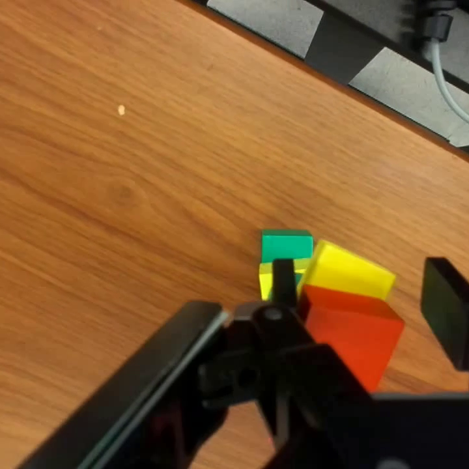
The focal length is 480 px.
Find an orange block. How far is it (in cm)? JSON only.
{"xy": [354, 323], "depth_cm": 14.9}
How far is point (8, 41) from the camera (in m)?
0.284
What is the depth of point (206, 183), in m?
0.298
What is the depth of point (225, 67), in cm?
28.9
